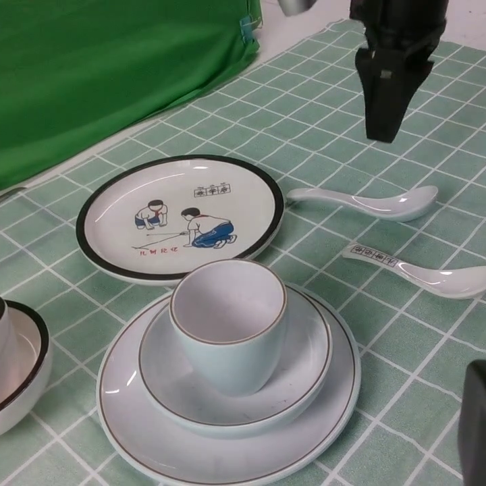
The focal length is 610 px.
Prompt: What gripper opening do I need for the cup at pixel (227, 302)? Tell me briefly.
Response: It's about 6.7 cm across.

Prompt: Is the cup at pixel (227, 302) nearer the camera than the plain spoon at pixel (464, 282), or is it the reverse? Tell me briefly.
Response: I'd say the cup.

